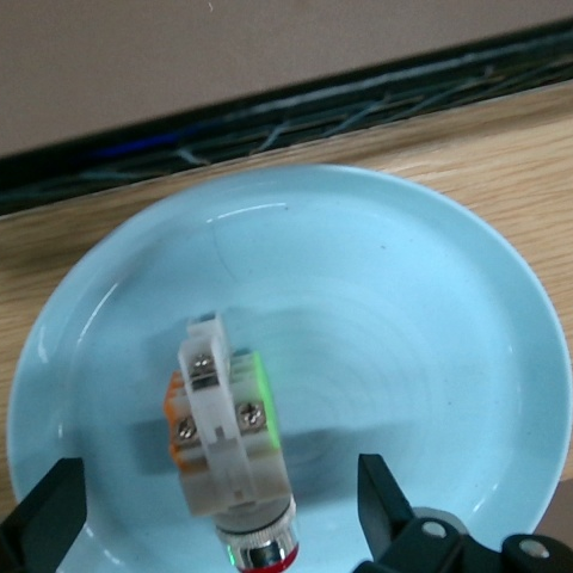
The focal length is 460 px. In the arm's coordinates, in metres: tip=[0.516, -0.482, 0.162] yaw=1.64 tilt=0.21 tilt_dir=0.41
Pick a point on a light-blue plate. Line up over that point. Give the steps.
Light-blue plate: pixel (429, 346)
Spot straight below the gripper: (224, 466)
Offset right in the picture ~ 0.075 m
Offset up in the picture ~ 0.039 m
Picture right, in the arm's axes = (cos(yaw), sin(yaw)) = (cos(1.64), sin(1.64)) = (-0.069, 0.998)
Picture up, in the arm's axes = (-sin(yaw), cos(yaw)) = (-0.998, -0.069)
Move = offset right * picture right + offset up * picture up = 0.075 * (-0.069, 0.998) + 0.039 * (-0.998, -0.069) = (-0.044, 0.072) m
Goal = tip + move = (0.516, -0.482) + (-0.044, 0.072) = (0.472, -0.410) m
Length of the move = sqrt((-0.044)**2 + 0.072**2) = 0.084 m
Lined up before the move (within 0.02 m)? 0.084 >= 0.02, so no
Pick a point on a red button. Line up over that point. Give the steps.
Red button: pixel (229, 448)
Spot straight below the gripper: (224, 466)
Offset right in the picture ~ 0.002 m
Offset up in the picture ~ 0.027 m
Picture right, in the arm's axes = (cos(yaw), sin(yaw)) = (cos(1.64), sin(1.64)) = (-0.069, 0.998)
Picture up, in the arm's axes = (-sin(yaw), cos(yaw)) = (-0.998, -0.069)
Move = offset right * picture right + offset up * picture up = 0.002 * (-0.069, 0.998) + 0.027 * (-0.998, -0.069) = (-0.027, 0.000) m
Goal = tip + move = (0.516, -0.482) + (-0.027, 0.000) = (0.489, -0.482) m
Length of the move = sqrt((-0.027)**2 + 0.000**2) = 0.027 m
Lined up before the move (within 0.02 m)? 0.027 >= 0.02, so no
